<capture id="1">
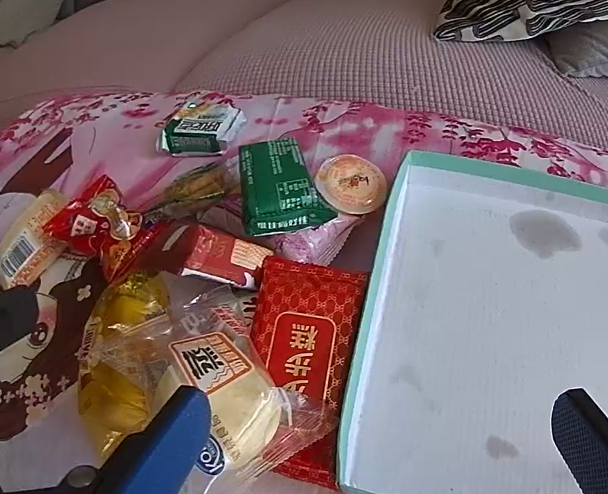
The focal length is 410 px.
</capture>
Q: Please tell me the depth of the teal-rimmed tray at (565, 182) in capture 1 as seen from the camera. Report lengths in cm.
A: 26.1 centimeters
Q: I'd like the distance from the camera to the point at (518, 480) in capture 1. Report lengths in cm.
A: 16.3 centimeters
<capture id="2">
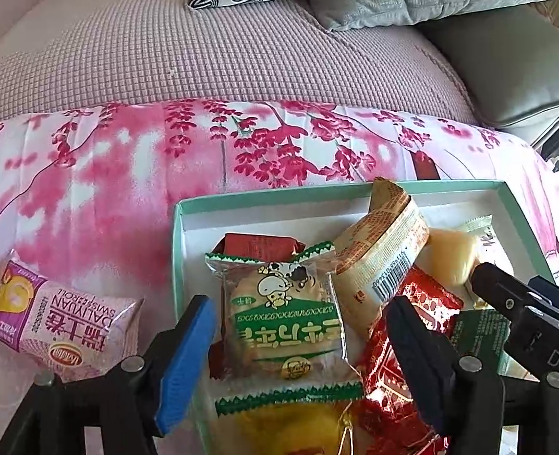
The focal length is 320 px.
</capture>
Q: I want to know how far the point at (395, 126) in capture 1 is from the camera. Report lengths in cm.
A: 35.7 centimeters
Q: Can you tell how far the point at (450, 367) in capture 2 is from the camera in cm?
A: 7.1 centimeters
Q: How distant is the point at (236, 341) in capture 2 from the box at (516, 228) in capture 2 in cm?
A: 27.3 centimeters
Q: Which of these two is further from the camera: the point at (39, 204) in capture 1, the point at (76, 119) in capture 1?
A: the point at (76, 119) in capture 1
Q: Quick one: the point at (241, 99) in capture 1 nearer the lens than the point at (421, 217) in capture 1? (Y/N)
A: N
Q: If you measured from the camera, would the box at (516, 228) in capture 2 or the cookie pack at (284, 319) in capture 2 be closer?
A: the cookie pack
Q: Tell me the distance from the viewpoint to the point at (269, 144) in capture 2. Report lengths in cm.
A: 23.8 centimeters
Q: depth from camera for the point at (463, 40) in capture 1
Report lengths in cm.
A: 45.3 centimeters
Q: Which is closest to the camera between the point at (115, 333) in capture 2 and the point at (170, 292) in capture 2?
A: the point at (115, 333) in capture 2
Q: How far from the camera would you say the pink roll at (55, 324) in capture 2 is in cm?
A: 12.4 centimeters
